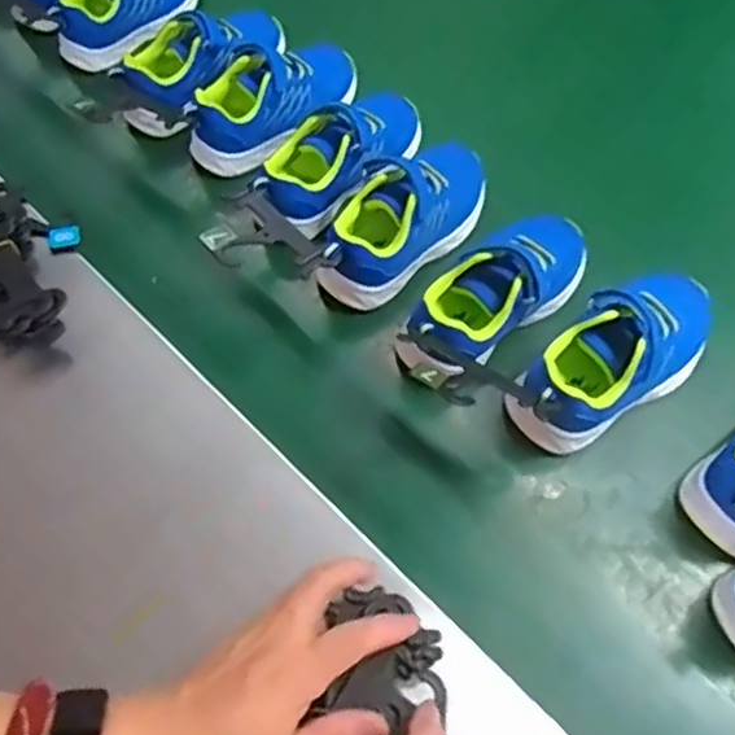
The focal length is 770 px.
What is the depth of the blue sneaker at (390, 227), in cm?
58.7
